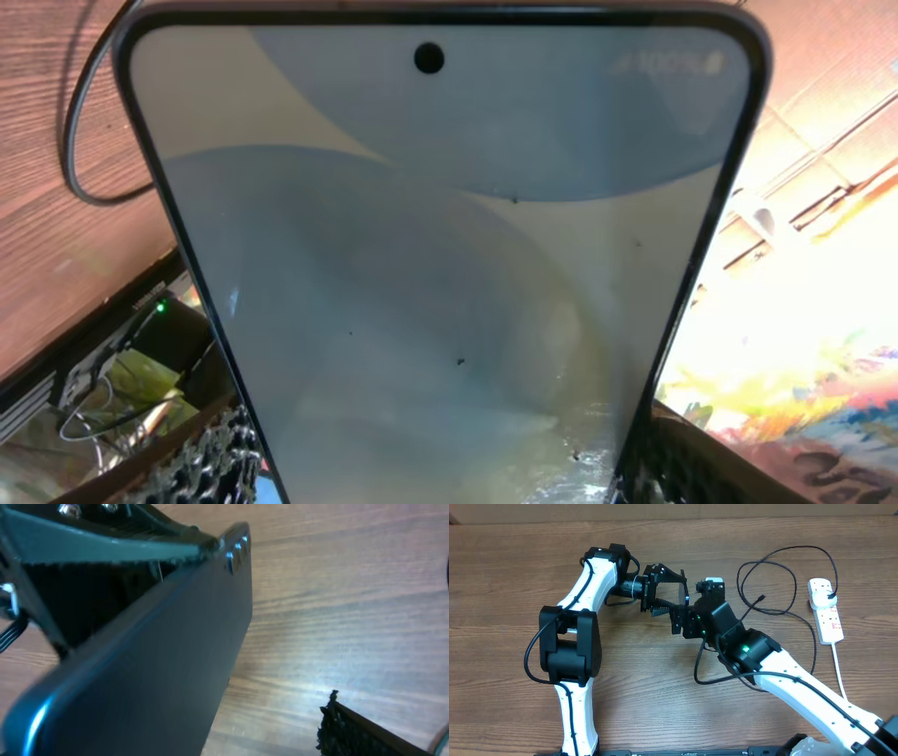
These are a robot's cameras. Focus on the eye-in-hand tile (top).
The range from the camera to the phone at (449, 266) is 6.7 cm.
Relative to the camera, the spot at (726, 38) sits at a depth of 5.0 cm.
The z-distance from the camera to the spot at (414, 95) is 5.5 cm.
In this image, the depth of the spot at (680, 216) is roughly 6.1 cm.
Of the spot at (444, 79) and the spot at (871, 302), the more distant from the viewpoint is the spot at (871, 302).
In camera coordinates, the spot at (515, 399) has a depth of 7.9 cm.
